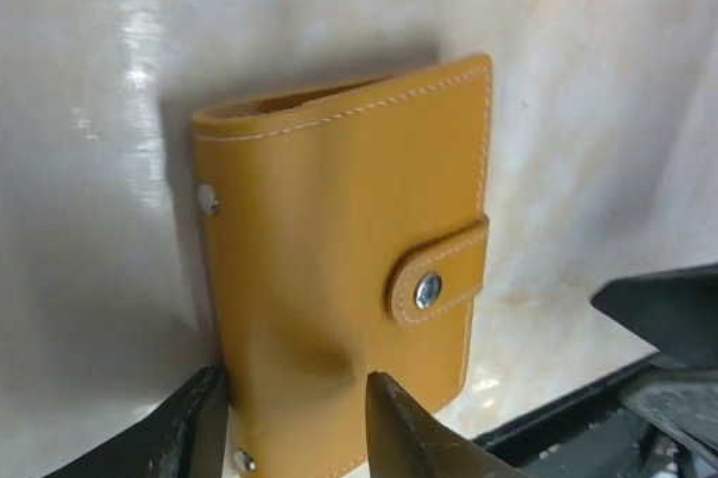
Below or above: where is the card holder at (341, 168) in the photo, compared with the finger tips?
above
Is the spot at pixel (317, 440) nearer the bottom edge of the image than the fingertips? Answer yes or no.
yes
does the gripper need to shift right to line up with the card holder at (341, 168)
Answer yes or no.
yes
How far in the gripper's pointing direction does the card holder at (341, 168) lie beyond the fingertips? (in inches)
0.8
